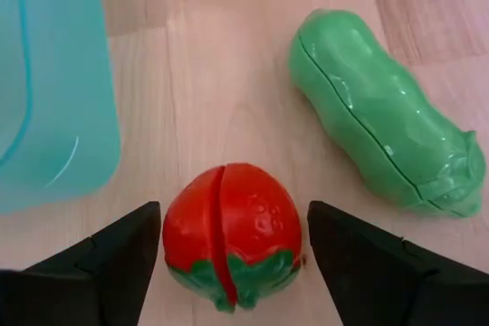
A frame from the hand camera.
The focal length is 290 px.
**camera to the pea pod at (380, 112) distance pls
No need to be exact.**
It's roughly 9 centimeters from the lens.

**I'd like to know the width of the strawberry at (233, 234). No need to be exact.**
4 centimeters wide.

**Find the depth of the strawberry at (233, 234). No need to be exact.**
The strawberry at (233, 234) sits about 8 centimeters away.

